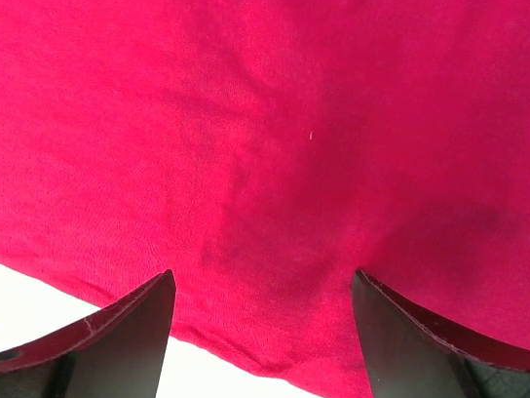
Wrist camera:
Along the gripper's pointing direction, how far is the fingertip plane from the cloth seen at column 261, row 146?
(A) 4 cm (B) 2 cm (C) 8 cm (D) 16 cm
(A) 4 cm

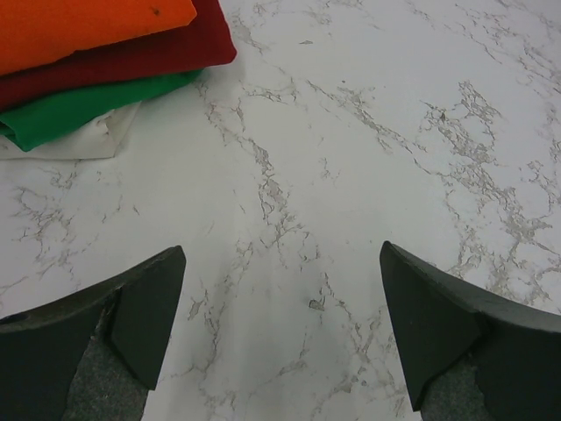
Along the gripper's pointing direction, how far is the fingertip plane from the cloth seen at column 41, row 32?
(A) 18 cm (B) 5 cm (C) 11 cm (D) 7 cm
(C) 11 cm

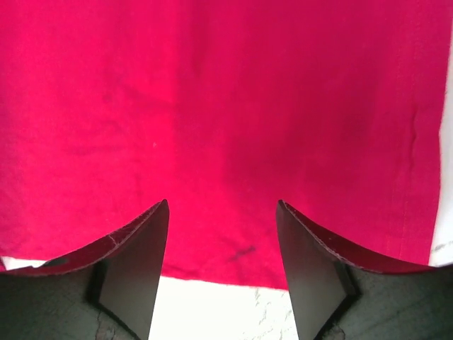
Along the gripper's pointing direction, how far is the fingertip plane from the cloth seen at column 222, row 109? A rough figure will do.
6 cm

